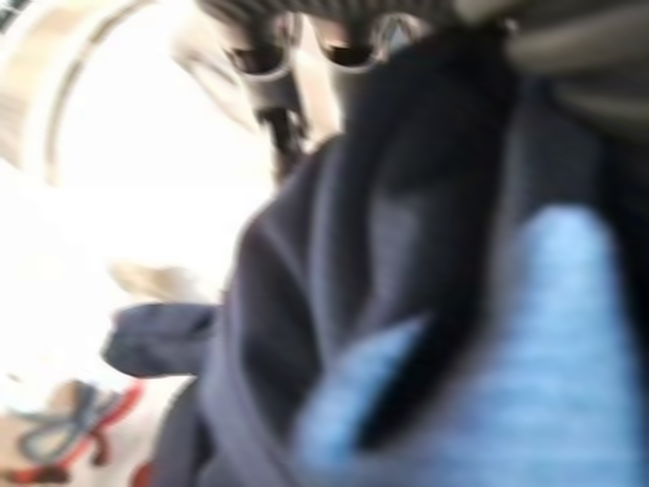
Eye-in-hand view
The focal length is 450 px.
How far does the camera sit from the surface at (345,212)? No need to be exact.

67 mm

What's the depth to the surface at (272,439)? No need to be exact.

66 mm

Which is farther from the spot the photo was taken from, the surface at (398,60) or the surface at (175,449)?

The surface at (175,449)

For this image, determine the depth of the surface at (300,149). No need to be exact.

147 mm

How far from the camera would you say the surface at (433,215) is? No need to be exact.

61 mm

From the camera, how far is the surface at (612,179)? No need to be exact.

56 mm

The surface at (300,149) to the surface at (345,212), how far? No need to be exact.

85 mm

